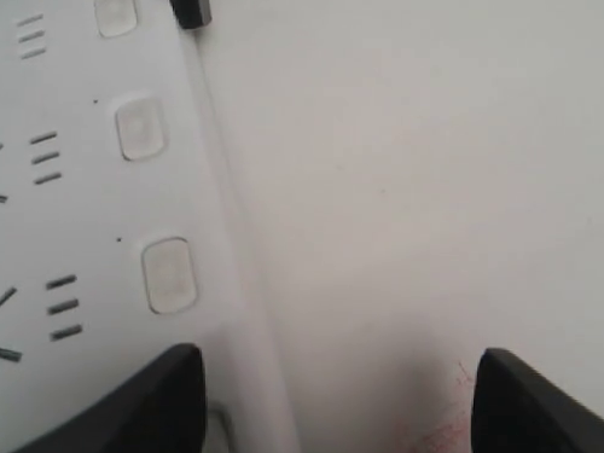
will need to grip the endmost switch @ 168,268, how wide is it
About 0.012 m.

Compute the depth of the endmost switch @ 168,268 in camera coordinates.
The endmost switch @ 168,268 sits about 0.142 m away.

